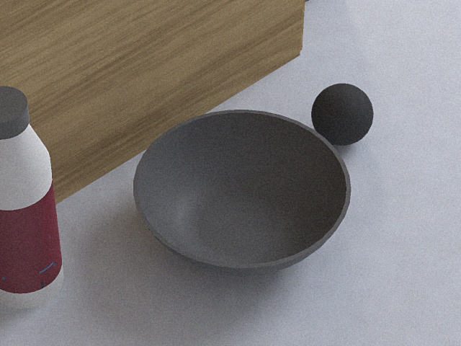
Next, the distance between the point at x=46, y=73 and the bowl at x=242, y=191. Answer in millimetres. 164 mm
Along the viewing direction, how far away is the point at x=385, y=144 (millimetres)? 995 mm
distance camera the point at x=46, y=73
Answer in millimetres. 872 mm
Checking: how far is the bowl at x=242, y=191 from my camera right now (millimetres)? 957 mm
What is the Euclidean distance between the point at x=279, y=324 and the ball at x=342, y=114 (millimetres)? 160 mm
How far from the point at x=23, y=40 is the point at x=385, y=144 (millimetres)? 282 mm
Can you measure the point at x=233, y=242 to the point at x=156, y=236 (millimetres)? 67 mm
